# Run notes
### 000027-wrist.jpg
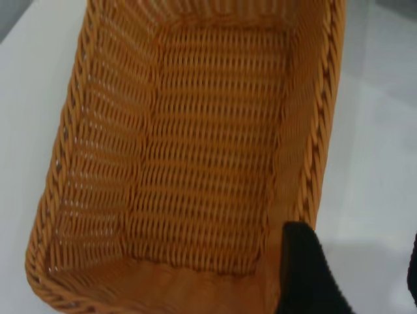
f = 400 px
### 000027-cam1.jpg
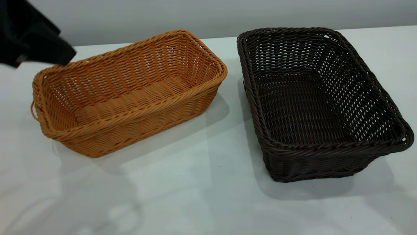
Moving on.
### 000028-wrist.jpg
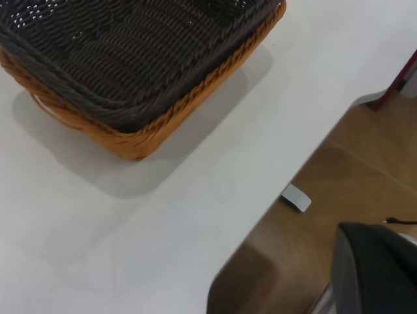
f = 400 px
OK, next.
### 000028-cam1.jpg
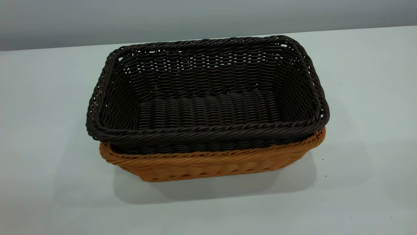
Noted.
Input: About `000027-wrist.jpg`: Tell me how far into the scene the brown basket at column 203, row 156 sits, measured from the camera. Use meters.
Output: Roughly 0.374 metres.
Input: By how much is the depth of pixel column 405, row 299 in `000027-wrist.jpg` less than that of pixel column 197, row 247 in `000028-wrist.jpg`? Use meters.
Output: 0.074 metres.
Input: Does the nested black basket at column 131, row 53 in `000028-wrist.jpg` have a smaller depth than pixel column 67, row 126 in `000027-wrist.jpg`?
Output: No.
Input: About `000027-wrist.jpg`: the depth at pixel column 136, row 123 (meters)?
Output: Roughly 0.376 metres.
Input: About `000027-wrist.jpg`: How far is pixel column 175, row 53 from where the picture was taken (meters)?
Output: Roughly 0.396 metres.
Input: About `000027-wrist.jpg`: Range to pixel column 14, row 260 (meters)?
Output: Roughly 0.441 metres.
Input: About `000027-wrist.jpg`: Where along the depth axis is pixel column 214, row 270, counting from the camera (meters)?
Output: Roughly 0.353 metres.
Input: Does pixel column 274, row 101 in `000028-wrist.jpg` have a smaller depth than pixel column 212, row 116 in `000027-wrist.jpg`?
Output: No.
